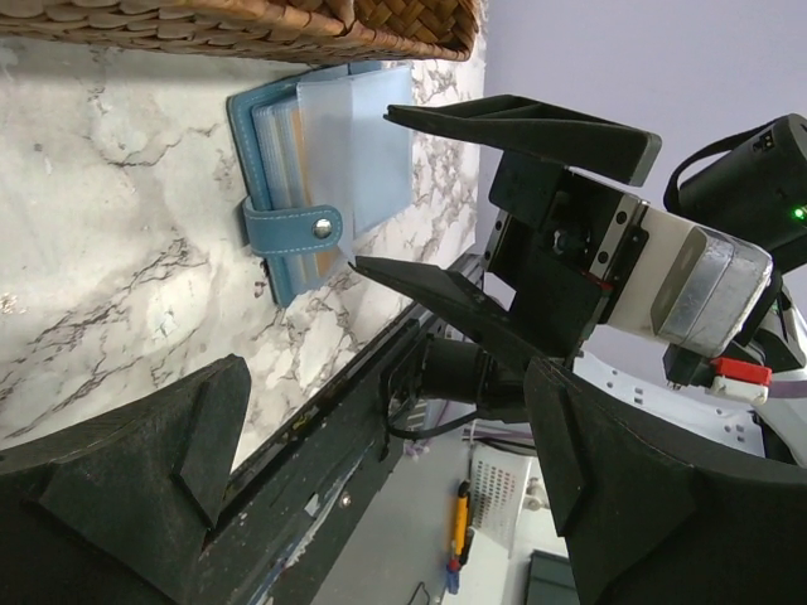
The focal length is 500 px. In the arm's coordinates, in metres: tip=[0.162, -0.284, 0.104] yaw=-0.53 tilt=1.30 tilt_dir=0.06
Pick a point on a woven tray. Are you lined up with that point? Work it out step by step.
Woven tray: pixel (410, 24)
Going straight down, the gripper lands at: (142, 336)
Error right in the picture ≈ 0.155 m
Error up in the picture ≈ 0.129 m
Picture right, in the arm's axes = (cos(yaw), sin(yaw)) = (cos(-0.53), sin(-0.53)) = (0.863, -0.506)
Picture up, in the arm's axes = (-sin(yaw), cos(yaw)) = (0.506, 0.863)
Move = error right × picture right + error up × picture up = 0.155 × (0.863, -0.506) + 0.129 × (0.506, 0.863) = (0.199, 0.033) m
Goal = tip + move = (0.162, -0.284) + (0.199, 0.033) = (0.361, -0.251) m
Length of the move = √(0.199² + 0.033²) = 0.202 m
Lined up (within 0.02 m)? 0.202 ≥ 0.02, so no
